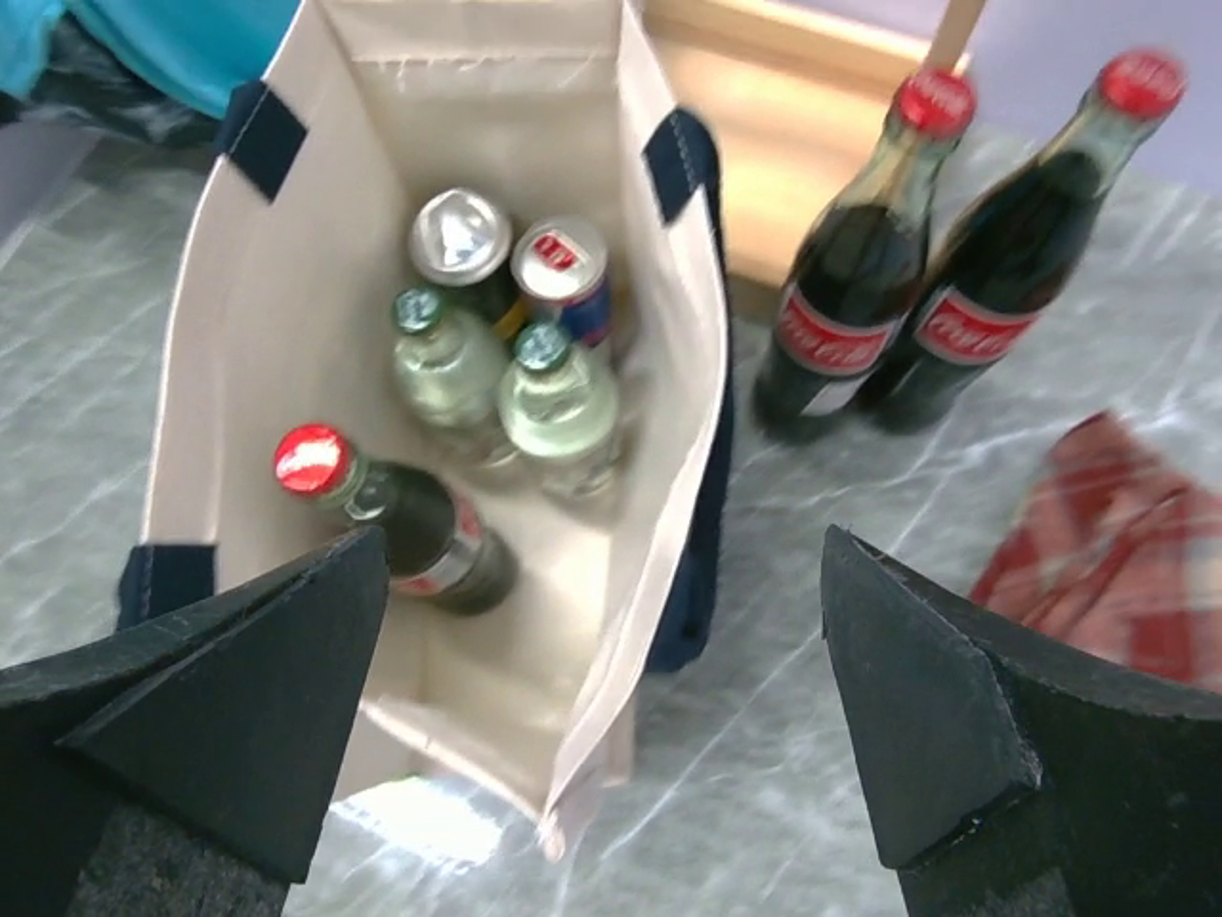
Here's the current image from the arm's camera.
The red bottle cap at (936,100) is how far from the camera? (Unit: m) 0.255 m
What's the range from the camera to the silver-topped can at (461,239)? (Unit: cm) 40.2 cm
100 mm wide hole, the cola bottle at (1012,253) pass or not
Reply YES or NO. YES
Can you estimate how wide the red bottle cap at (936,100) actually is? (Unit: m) 0.027 m
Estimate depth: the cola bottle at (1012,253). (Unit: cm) 32.8 cm
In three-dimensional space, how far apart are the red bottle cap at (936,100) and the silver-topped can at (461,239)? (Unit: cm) 24.4 cm
